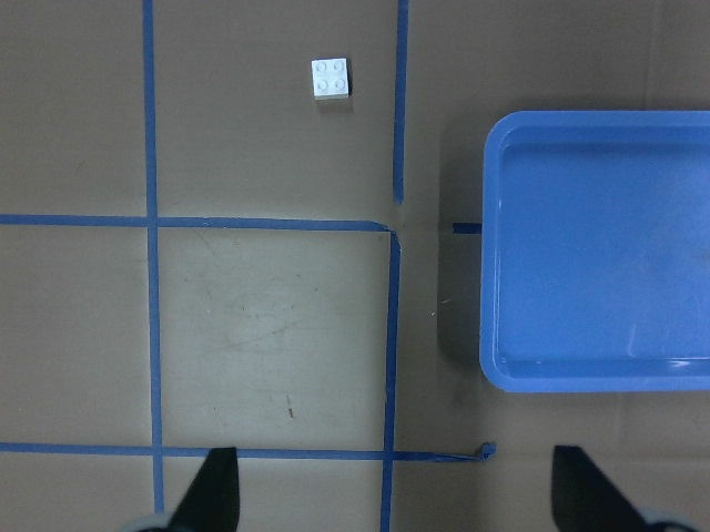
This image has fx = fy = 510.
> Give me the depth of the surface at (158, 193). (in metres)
about 0.505 m
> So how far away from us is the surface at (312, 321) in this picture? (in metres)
about 0.521 m
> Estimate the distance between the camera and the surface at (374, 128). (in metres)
about 0.499 m
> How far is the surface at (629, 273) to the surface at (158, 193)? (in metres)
about 0.475 m
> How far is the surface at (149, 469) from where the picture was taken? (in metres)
about 0.538 m
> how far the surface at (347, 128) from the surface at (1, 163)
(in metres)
about 0.339 m
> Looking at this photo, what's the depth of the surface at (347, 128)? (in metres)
about 0.499 m
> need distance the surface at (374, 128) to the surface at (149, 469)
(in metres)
about 0.421 m
